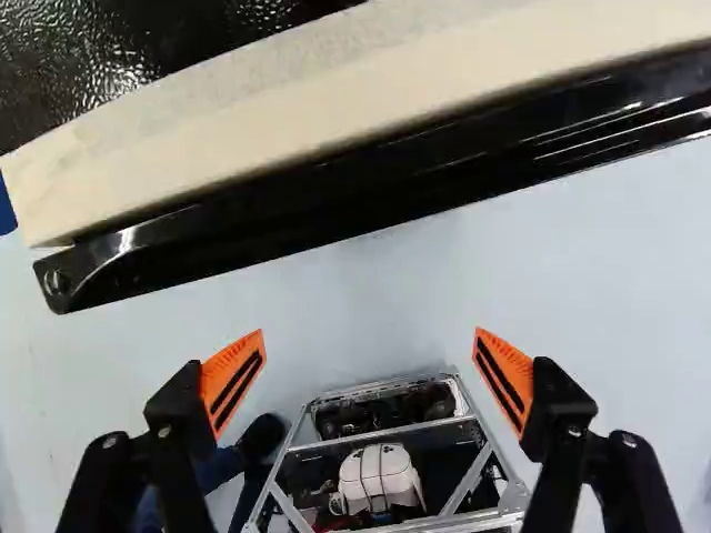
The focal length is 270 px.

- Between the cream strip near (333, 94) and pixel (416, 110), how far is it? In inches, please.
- about 1.4 inches
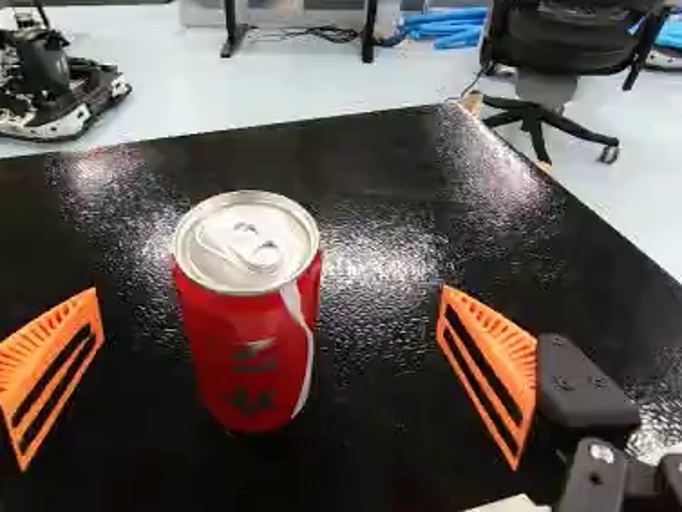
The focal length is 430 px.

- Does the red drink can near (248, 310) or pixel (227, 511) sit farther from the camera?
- pixel (227, 511)
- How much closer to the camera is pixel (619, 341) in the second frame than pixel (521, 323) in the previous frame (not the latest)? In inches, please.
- 25.4 inches
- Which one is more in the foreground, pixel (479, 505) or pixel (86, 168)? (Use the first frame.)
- pixel (86, 168)
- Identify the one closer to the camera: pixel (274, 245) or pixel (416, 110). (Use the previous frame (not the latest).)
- pixel (416, 110)
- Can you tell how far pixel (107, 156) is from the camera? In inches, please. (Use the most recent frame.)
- about 13.8 inches
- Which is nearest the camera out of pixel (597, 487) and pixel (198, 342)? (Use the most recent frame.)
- pixel (597, 487)
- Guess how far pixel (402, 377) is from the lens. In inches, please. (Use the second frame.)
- about 9.5 inches
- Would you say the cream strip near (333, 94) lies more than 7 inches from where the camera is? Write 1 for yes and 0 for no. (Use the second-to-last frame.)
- 0
